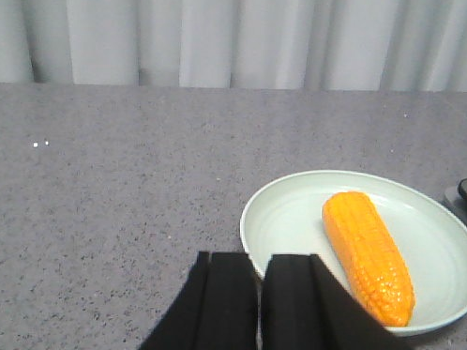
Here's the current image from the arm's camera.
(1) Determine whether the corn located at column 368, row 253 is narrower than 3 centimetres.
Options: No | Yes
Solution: No
